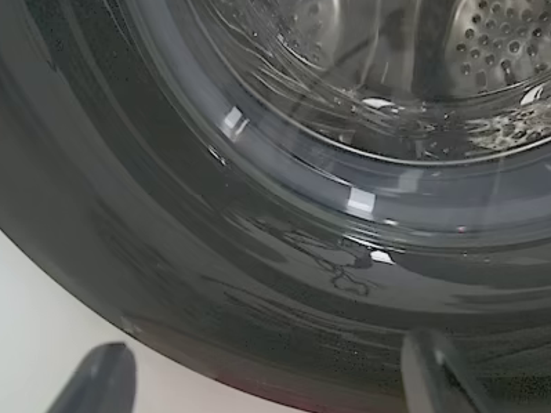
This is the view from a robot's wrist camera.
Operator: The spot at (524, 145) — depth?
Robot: 30.6 centimeters
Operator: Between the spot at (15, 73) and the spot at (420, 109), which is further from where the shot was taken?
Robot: the spot at (420, 109)
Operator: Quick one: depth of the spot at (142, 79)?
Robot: 28.1 centimeters
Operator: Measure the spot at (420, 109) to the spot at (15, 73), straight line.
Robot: 17.1 centimeters
